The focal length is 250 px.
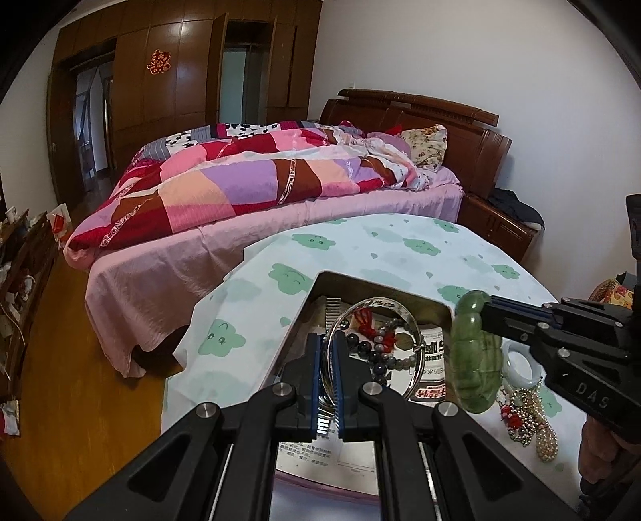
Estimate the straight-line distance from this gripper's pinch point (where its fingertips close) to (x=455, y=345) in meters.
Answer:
0.08

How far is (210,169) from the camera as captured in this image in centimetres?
71.3

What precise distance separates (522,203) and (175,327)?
6.611 ft

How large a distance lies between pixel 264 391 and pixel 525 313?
0.14 m

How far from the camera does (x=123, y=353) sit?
0.61 metres

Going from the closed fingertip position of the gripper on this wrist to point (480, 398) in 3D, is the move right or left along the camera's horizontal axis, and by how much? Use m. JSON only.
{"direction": "right", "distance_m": 0.087}

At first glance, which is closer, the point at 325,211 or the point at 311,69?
the point at 325,211

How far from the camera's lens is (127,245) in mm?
545

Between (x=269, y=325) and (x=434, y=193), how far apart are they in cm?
129.7

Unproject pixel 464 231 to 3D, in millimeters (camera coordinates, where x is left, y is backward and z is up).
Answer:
(-312, -474, 98)

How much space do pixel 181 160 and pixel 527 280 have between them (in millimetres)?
1152

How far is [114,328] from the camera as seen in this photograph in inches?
21.81

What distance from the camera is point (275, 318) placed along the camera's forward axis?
249 mm

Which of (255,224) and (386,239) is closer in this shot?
(386,239)

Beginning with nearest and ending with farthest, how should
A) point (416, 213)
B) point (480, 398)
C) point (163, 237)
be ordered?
point (480, 398)
point (163, 237)
point (416, 213)

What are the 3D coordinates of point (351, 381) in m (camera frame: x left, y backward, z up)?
(-0.011, -0.085, -0.039)

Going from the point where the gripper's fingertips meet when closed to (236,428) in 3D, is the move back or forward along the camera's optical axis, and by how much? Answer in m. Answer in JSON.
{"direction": "back", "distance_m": 0.067}

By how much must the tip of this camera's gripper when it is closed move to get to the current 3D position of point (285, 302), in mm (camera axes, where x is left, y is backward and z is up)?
(41, -138, 6)

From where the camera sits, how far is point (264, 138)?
3.245ft

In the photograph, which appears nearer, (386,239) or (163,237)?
(386,239)

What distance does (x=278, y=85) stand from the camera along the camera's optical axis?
7.951ft

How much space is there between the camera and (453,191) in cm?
130.5

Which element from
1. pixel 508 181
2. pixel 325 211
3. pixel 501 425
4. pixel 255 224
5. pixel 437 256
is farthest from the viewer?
pixel 508 181

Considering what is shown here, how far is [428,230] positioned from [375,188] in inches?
27.32

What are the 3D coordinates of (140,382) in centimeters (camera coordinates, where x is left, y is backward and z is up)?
(70.6, -69.5, -40.9)

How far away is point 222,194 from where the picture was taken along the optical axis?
0.69 metres

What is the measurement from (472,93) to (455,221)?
1.07 meters
